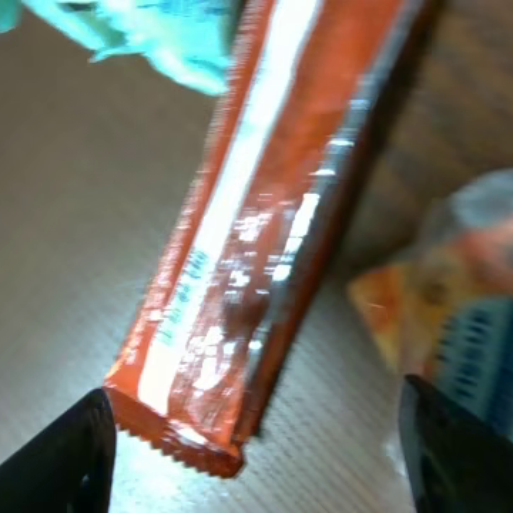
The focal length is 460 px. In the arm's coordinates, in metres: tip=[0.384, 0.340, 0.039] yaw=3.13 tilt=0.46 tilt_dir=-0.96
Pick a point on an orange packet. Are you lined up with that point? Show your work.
Orange packet: pixel (194, 372)
Where the gripper would land: (279, 374)
Error right in the image: about -0.022 m
Error up in the image: about 0.001 m
Image right, in the arm's axes = (cos(yaw), sin(yaw)) = (cos(3.13), sin(3.13)) = (-1.000, 0.012)
Image up, in the arm's axes = (-sin(yaw), cos(yaw)) = (-0.012, -1.000)
Move = error right * image right + error up * image up = -0.022 * (-1.000, 0.012) + 0.001 * (-0.012, -1.000) = (0.022, -0.001) m
Target = tip + move = (0.384, 0.340) + (0.022, -0.001) = (0.406, 0.339) m
Length of the move = sqrt(0.022^2 + (-0.001)^2) = 0.022 m
Lined up (within 0.02 m)? 0.022 >= 0.02, so no
